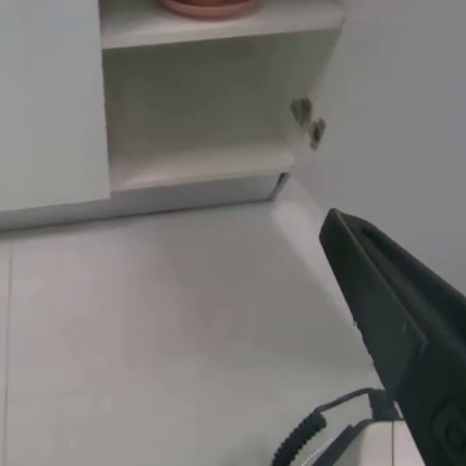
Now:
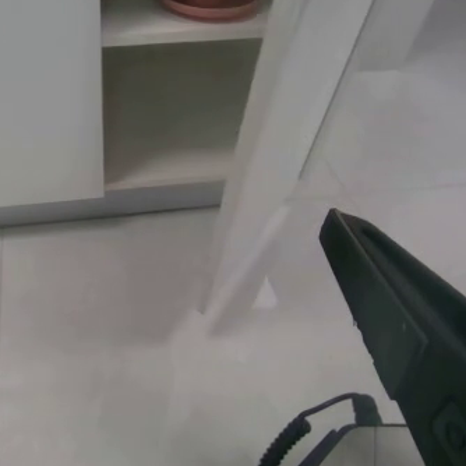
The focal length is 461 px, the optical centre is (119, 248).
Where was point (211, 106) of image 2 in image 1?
[217, 105]
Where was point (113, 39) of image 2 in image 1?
[113, 41]
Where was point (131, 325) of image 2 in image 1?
[139, 326]
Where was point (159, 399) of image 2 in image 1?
[168, 400]
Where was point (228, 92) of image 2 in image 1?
[234, 91]
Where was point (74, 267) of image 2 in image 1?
[82, 269]
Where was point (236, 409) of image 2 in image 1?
[246, 410]
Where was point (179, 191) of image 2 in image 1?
[186, 191]
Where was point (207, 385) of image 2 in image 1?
[216, 386]
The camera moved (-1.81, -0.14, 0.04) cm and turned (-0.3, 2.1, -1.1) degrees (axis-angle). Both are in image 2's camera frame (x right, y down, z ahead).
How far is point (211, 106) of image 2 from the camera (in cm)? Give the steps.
In image 1: (217, 105)
Lens distortion: small
Without the rotation = (217, 105) rotated by (0.3, -2.1, 1.1) degrees = (202, 105)
Shift in x = 202 - 211 = -9 px, too small to triangulate
Depth by eye ≈ 101.0 cm
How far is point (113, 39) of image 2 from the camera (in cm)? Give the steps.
In image 1: (113, 41)
Lens distortion: small
Without the rotation = (113, 41) rotated by (0.3, -2.1, 1.1) degrees = (100, 38)
Shift in x = 100 - 113 = -13 px
Pixels from centre = 100 - 119 = -19 px
Depth = (focal length * move right - pixels from centre * move ahead) / shift = (461 * (-1.81) - (-19) * 0.04) / (-13) = (-834.41 - (-0.76)) / (-13) = -833.65 / (-13) = 64.1 cm
